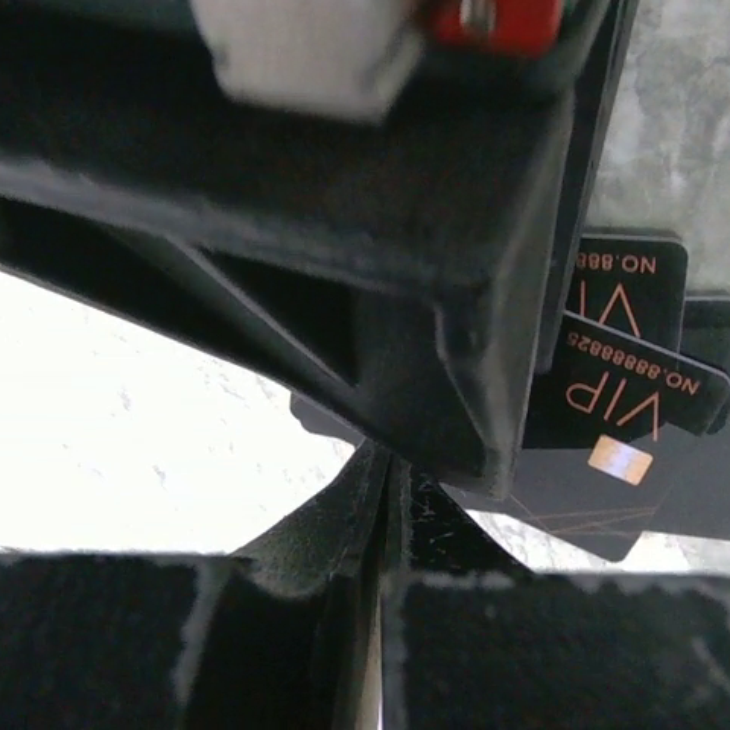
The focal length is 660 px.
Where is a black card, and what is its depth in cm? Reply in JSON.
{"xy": [631, 262], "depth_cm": 11.2}
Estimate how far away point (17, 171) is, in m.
0.042
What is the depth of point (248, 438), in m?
0.180
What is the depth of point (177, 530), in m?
0.219
